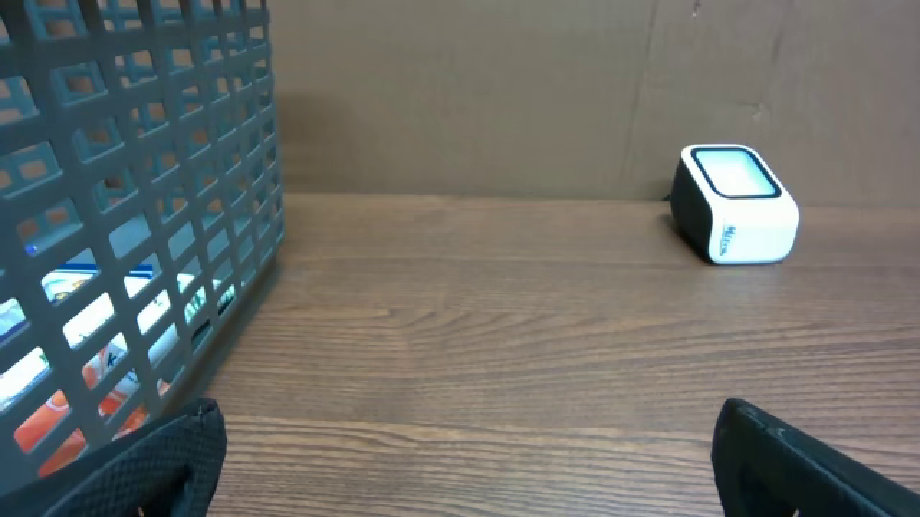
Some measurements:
Question: What's the approach-axis offset to the packs from the fingertips, in mm? Roughly is fine.
Answer: The fingertips would come level with the packs after a forward move of 93mm.

Question: how much further does the gripper need to advance to be level with the scanner
Use mm. Roughly is fine.
Answer: Measured along the approach axis, the fingertips are short of the scanner by 356mm.

Question: Side offset from my fingertips to the scanner, in mm? Roughly is fine.
Answer: The left-right offset of the scanner with respect to the end effector is 263mm to the right.

Question: How far should you strafe to line up with the packs, in mm? Roughly is fine.
Answer: Taken left-right from the claw, the packs are located 161mm to the left.

